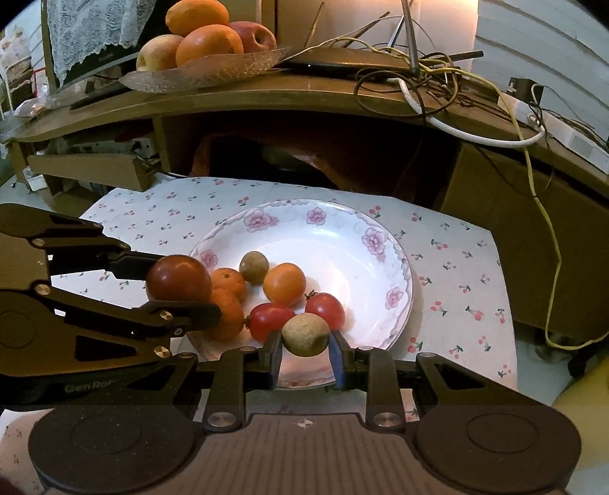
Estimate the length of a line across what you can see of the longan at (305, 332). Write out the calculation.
Actual size ≈ 2.3 cm
Opposite edges: (305, 313), (305, 357)
Size in pixels = 357 - 313 = 44 px
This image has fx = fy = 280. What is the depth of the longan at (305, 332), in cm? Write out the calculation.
Depth = focal length * actual size / size in pixels = 280 * 2.3 / 44 = 14.6 cm
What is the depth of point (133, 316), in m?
0.10
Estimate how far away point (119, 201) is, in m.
0.35
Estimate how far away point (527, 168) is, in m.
0.22
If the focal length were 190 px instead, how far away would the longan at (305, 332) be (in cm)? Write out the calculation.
Depth = focal length * actual size / size in pixels = 190 * 2.3 / 44 = 9.9 cm
